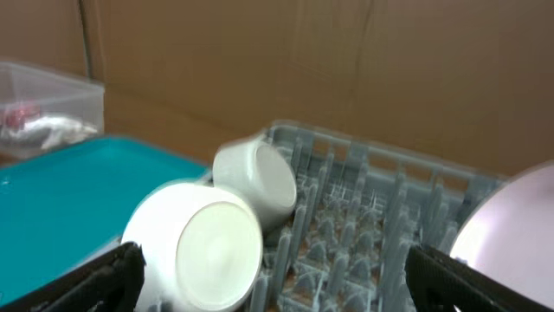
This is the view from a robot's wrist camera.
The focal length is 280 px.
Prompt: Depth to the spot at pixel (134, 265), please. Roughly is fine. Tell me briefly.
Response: The spot at pixel (134, 265) sits about 89mm away.

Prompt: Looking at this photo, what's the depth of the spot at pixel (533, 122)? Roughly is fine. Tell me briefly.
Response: Somewhere near 468mm.

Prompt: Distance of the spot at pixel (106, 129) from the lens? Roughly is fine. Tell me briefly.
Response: Estimated at 629mm.

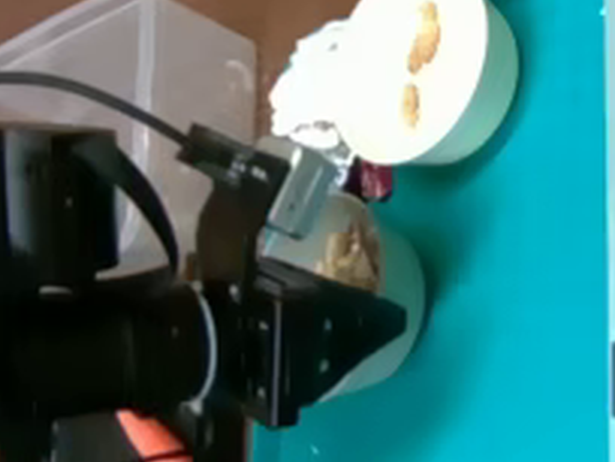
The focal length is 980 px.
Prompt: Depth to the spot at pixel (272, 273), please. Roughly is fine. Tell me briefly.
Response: The spot at pixel (272, 273) sits about 476mm away.

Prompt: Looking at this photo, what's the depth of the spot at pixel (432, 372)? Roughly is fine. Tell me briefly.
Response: Somewhere near 563mm.

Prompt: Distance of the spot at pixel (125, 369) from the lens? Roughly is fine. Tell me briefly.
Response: Estimated at 443mm.

